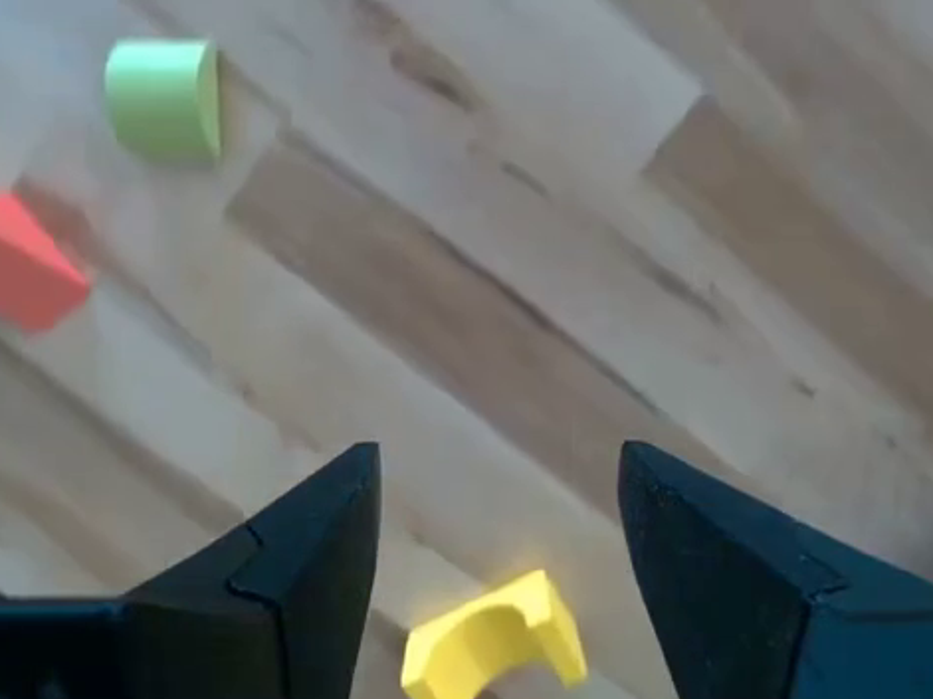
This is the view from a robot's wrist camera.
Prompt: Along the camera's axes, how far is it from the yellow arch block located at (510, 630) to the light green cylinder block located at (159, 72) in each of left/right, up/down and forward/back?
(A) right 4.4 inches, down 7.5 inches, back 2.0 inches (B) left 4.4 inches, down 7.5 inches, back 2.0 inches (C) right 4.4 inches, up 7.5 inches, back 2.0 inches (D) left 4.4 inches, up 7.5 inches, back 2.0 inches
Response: (D) left 4.4 inches, up 7.5 inches, back 2.0 inches

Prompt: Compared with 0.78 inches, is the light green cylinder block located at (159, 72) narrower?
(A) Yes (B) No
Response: (B) No

